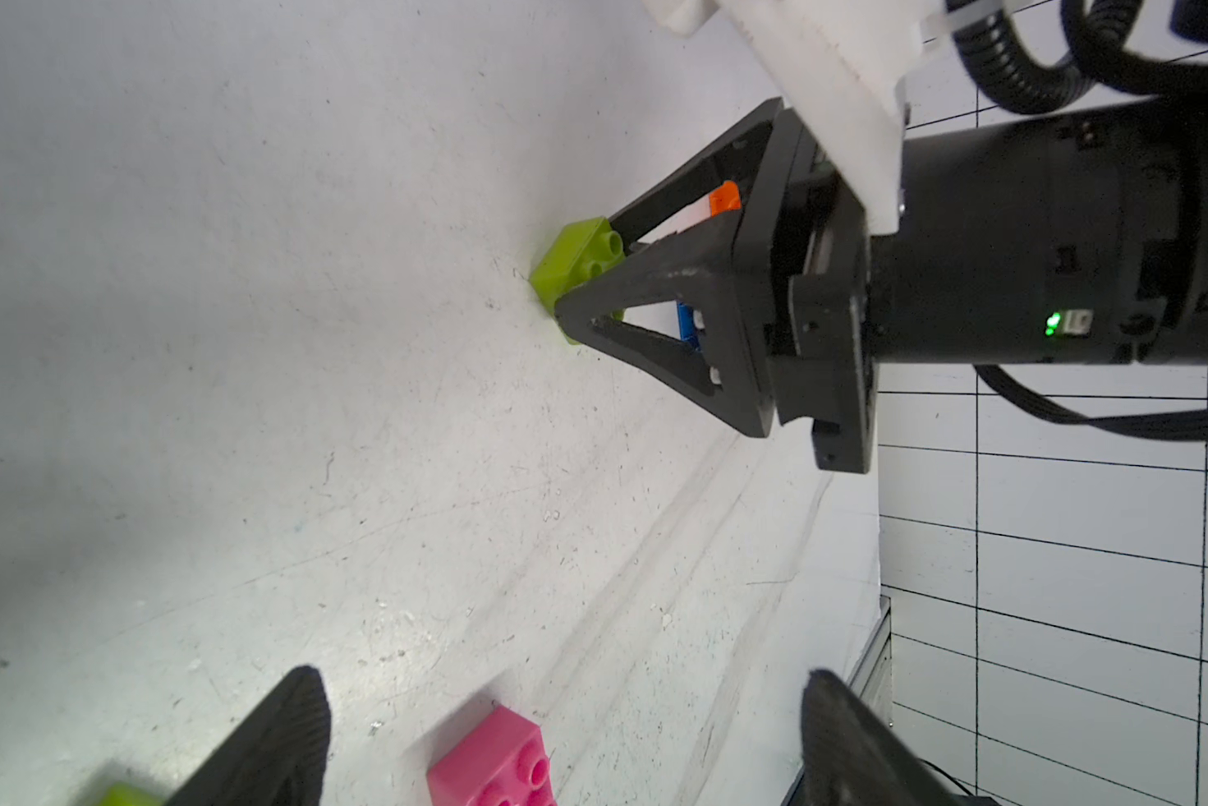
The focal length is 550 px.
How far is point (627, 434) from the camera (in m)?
0.248
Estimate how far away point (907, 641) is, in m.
0.657
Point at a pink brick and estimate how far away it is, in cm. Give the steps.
Location: (492, 788)
Edge pixels: (433, 805), (550, 779)
Size in pixels = √((550 - 433)² + (805 - 779)²) = 120 px
Physical size ≈ 3.6 cm
Distance from the camera = focal length · physical size / size in pixels = 550 · 3.6 / 120 = 16.5 cm
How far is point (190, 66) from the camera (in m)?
0.119
